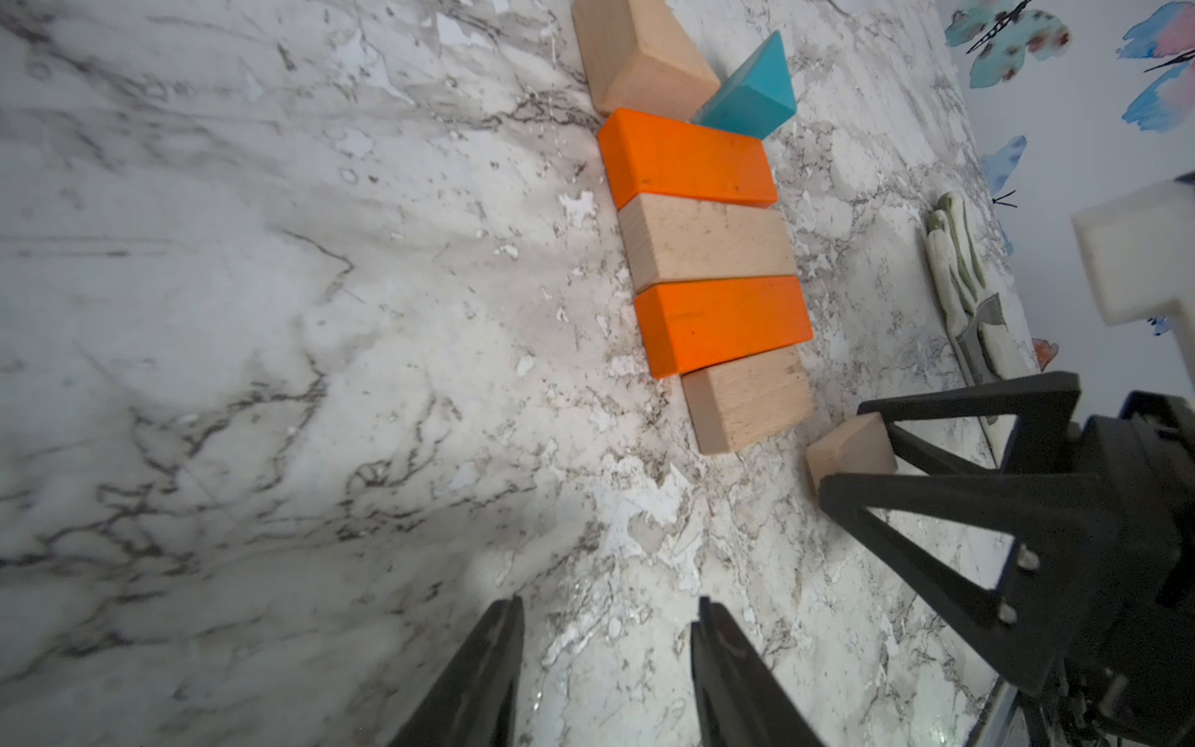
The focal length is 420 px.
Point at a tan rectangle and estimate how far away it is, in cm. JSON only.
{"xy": [747, 405], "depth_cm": 15.4}
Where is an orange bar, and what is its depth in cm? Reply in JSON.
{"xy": [685, 158], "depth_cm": 16.0}
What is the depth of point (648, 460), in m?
0.142
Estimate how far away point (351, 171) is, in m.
0.105
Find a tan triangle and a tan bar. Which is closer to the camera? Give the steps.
Tan triangle: at (641, 58), depth ≈ 13.7 cm
Tan bar: at (709, 243), depth ≈ 15.8 cm
Comparison: 13.7 < 15.8
Answer: tan triangle
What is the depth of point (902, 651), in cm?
20.9
